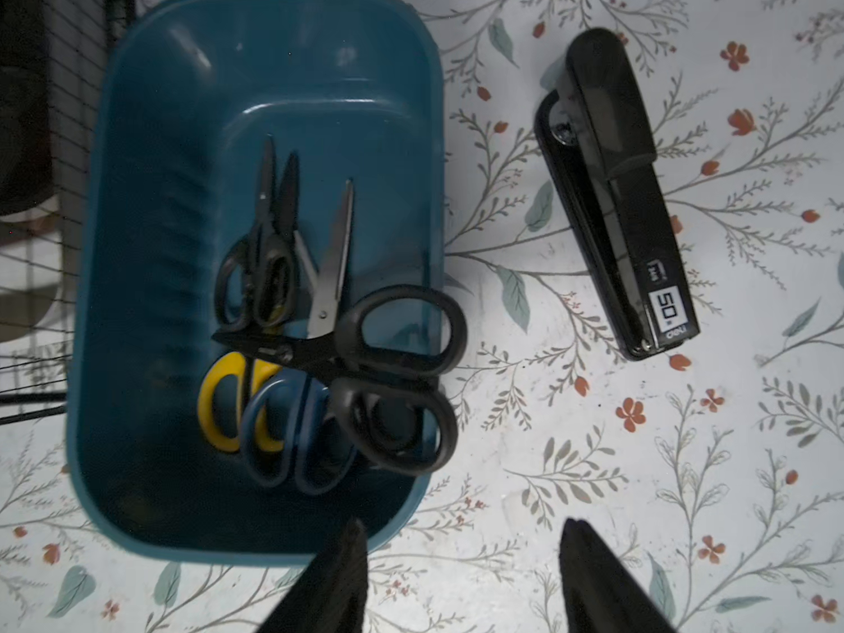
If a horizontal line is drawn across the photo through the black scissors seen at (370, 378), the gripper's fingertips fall below it.
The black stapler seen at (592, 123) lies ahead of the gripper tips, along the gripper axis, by 132 millimeters.
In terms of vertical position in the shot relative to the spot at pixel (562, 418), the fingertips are further down.
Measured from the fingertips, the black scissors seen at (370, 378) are 88 millimeters away.
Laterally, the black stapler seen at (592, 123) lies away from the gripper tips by 50 millimeters to the right.
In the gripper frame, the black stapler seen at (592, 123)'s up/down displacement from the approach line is 87 millimeters up.
